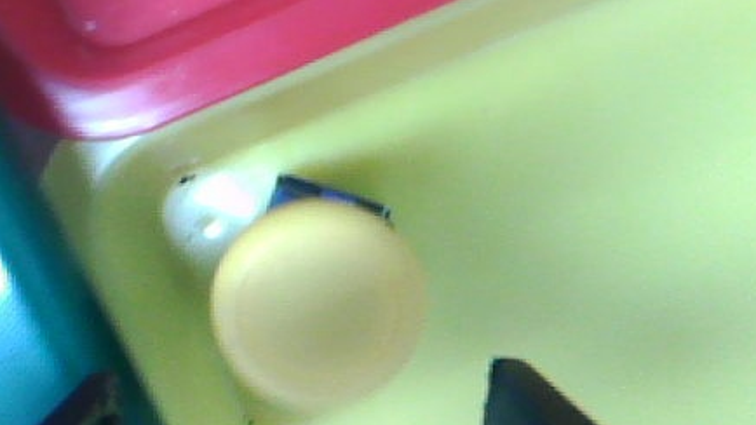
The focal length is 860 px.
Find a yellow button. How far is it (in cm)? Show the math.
Pixel: (317, 290)
Edges: (242, 380), (391, 231)
Span in the image = √((391 − 242)² + (380 − 231)²) = 211 px
Physical span ≈ 3.7 cm
Depth = focal length × physical span / span in the image = 860 × 3.7 / 211 = 15.1 cm
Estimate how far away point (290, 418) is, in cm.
23.0
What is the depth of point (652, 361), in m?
0.232
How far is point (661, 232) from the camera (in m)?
0.229
